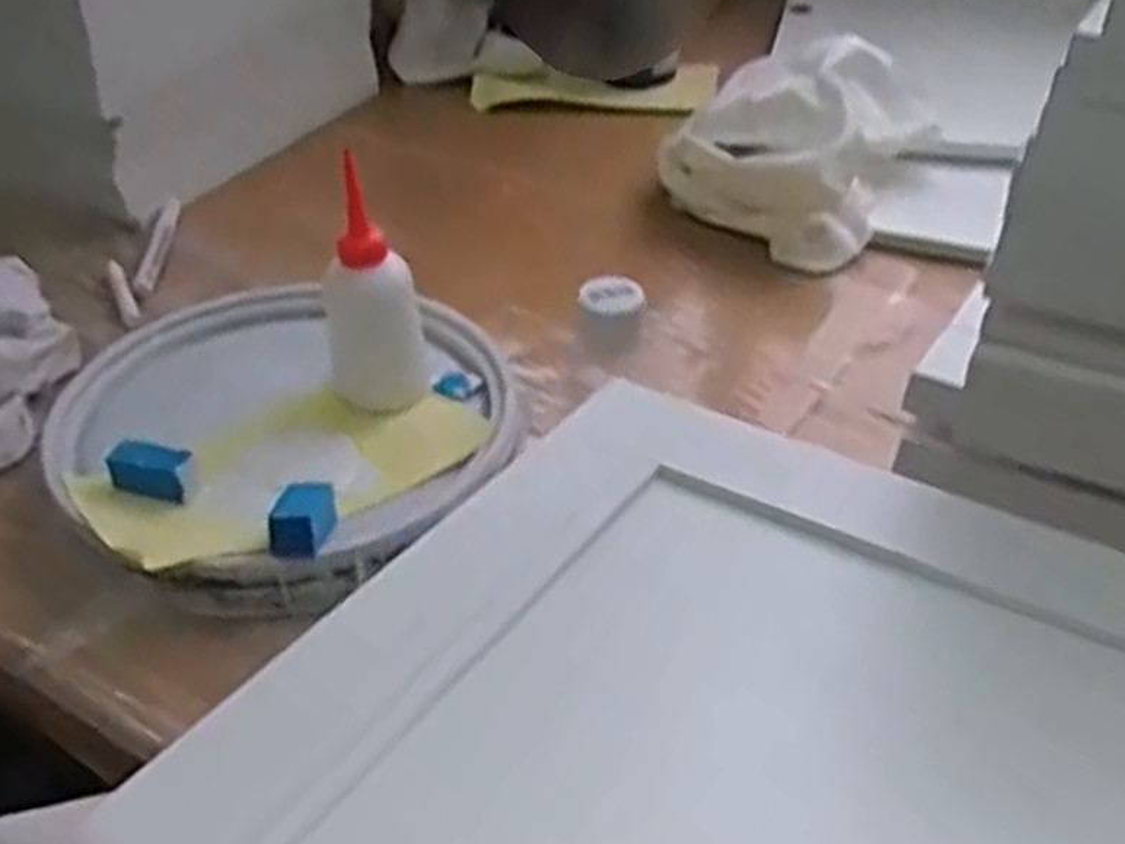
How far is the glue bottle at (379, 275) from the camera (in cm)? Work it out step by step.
Edge pixels: (349, 151), (376, 415)
Physical span: about 16.5 cm
Apparent span = sqrt((376 - 349)^2 + (415 - 151)^2) = 265 px
Focal length: about 1170 px
Depth = focal length * physical span / apparent span = 1170 * 16.5 / 265 = 72.8 cm
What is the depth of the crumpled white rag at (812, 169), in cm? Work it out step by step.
Edge pixels: (859, 37), (739, 232)
Physical span: about 18.8 cm
Apparent span = sqrt((859 - 739)^2 + (232 - 37)^2) = 229 px
Depth = focal length * physical span / apparent span = 1170 * 18.8 / 229 = 96.1 cm
